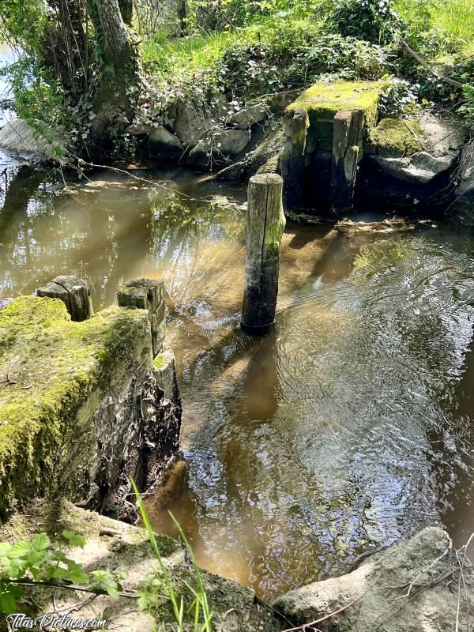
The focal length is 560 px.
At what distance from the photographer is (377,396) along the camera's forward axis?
4.95 meters

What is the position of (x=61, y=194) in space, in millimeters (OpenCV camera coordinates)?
(-3027, -2088, 9578)

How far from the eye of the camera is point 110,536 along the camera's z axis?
240 cm

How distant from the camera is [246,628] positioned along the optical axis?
2053 mm

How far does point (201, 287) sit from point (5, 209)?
425cm

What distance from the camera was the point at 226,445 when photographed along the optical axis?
14.4 feet

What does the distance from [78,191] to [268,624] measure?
28.5 ft

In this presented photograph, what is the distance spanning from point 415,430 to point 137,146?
834 centimetres

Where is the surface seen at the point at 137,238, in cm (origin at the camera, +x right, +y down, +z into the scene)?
(-147, -114, 816)

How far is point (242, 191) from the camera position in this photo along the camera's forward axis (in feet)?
31.7

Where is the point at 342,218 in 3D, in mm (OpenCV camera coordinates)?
(1594, -1474, 8406)

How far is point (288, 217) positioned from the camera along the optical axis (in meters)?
8.34

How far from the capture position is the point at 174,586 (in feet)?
7.05

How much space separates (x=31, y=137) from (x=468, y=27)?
8634 millimetres

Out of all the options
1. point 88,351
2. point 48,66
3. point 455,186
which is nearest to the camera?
point 88,351

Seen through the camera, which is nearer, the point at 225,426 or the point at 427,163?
the point at 225,426

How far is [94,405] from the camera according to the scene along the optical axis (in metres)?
2.80

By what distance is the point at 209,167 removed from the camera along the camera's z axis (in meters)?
10.4

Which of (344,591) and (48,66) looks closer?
(344,591)

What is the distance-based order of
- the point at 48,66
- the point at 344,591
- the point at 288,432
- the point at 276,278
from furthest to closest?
1. the point at 48,66
2. the point at 276,278
3. the point at 288,432
4. the point at 344,591

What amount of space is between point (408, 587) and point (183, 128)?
9.67 metres

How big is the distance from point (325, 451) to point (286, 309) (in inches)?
89.5
